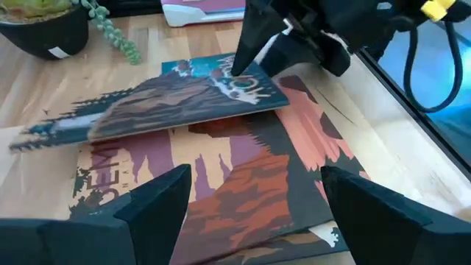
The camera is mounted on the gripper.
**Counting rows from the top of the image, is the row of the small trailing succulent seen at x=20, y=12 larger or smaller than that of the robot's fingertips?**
smaller

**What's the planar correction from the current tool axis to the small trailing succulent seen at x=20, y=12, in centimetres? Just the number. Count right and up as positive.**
[-26, 10]

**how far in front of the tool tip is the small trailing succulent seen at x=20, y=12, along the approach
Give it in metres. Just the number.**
0.21

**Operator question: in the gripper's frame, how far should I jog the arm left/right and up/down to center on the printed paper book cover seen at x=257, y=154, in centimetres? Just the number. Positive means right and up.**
[1, -4]

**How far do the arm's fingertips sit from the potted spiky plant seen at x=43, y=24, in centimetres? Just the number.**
33

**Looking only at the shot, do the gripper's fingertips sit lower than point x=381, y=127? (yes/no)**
yes

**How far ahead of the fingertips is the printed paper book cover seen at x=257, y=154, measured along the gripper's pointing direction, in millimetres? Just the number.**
119

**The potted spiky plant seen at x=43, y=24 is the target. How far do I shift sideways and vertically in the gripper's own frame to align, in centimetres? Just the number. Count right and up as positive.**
[-24, 8]

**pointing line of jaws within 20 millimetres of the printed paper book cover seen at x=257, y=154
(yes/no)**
no

